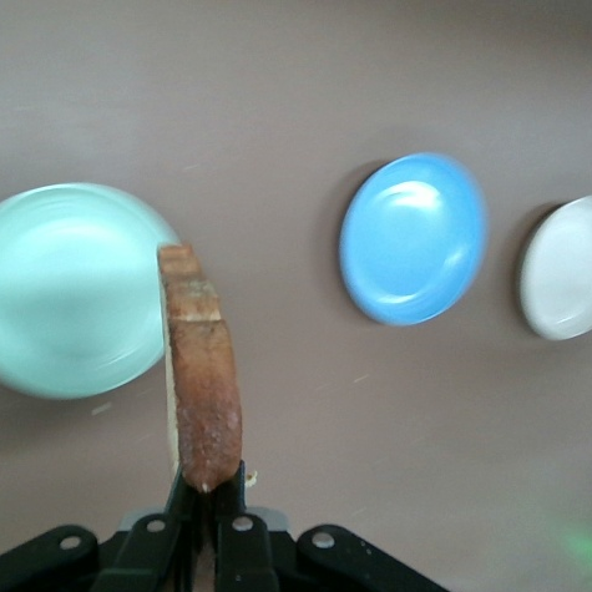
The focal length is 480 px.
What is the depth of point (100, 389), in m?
0.476
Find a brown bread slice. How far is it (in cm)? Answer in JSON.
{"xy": [205, 374], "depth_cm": 13.7}
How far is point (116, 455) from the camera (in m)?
0.516
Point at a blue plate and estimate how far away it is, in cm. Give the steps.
Pixel: (414, 237)
Endpoints: (413, 155), (413, 324)
Size in pixels = 324 - 155 = 169 px
Real size ~ 19.9 cm
Distance = focal length * real size / size in pixels = 480 * 19.9 / 169 = 56.5 cm
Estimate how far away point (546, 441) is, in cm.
75.7
